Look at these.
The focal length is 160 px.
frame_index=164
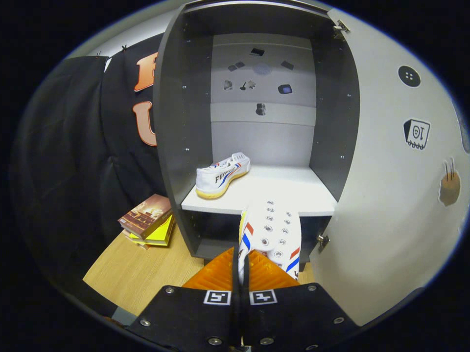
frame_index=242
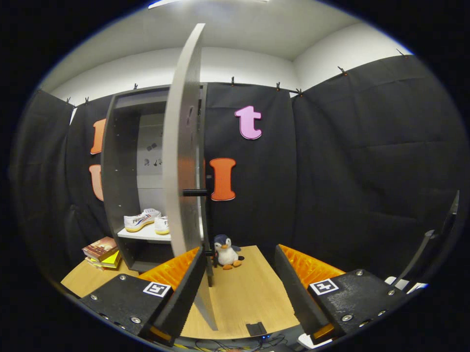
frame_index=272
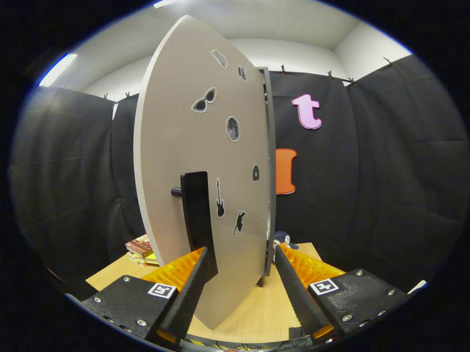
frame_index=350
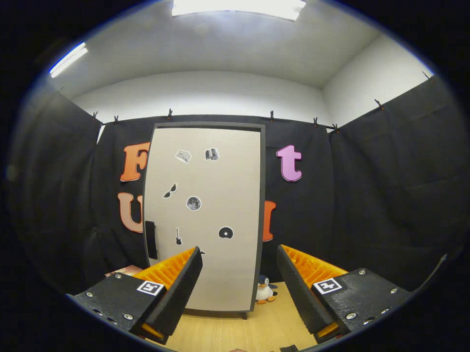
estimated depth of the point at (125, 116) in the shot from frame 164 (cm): 67.9
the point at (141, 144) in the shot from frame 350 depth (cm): 98.0
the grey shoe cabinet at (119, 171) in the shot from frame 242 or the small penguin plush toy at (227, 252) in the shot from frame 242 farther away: small penguin plush toy
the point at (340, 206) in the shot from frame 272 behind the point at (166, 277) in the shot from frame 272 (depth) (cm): 72.6
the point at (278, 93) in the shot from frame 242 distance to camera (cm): 95.0
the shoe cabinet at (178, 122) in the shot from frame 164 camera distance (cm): 28.5
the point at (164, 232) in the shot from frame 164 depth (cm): 50.9
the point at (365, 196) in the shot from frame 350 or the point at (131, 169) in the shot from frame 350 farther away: point at (131, 169) in the shot from frame 350
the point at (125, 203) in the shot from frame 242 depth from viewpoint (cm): 56.6
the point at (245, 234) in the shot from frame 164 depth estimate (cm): 14.4
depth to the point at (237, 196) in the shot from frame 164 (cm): 33.3
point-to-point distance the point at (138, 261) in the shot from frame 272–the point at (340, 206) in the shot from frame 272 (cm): 120.3
